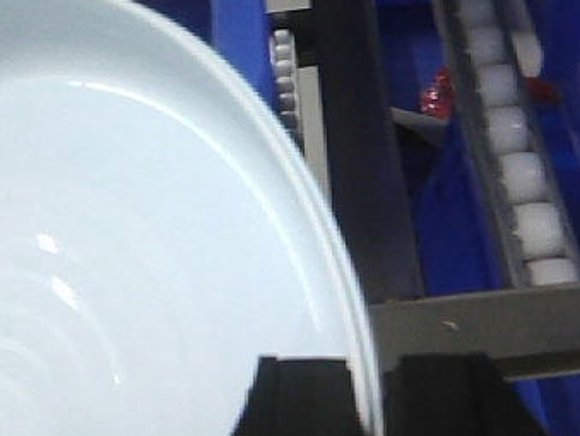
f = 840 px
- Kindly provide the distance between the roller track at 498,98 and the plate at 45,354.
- ~39.5 cm
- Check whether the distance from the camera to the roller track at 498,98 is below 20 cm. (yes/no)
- no
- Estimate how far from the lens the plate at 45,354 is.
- ~16.3 cm
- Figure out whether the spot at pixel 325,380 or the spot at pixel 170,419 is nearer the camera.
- the spot at pixel 325,380
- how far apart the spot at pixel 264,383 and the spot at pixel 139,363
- ~5.4 cm
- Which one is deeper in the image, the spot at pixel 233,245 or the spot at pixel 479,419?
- the spot at pixel 233,245
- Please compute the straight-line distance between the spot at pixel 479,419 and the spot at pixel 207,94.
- ~7.5 cm
